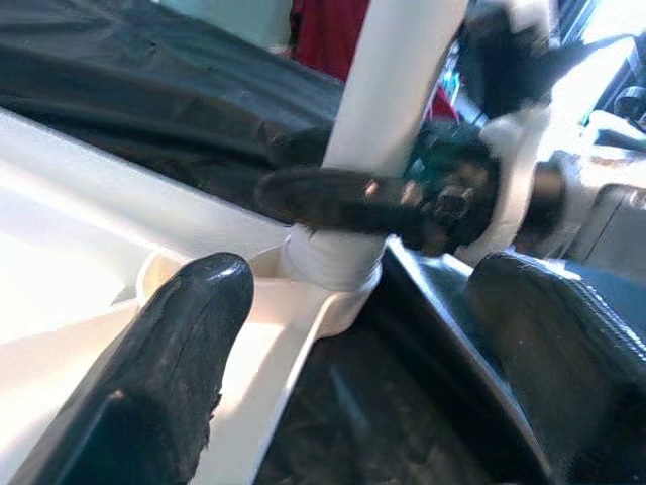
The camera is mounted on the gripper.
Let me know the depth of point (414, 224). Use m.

Estimated at 0.174 m.

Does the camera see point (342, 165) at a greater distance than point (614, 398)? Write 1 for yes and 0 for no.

1

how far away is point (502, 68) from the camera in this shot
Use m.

Roughly 0.174 m.

